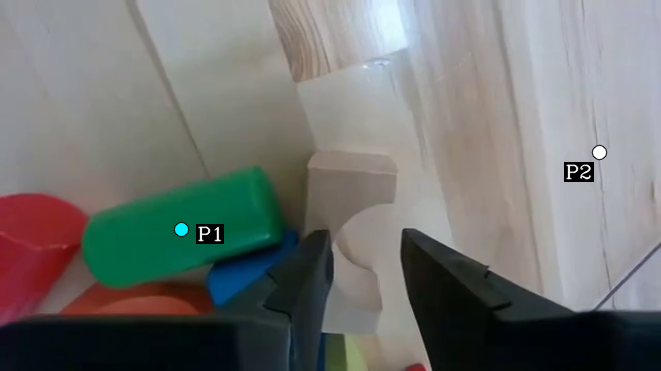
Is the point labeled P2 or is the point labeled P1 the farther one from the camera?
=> The point labeled P2
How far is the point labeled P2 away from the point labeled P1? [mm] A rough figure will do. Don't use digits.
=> One hundred sixty-three millimetres
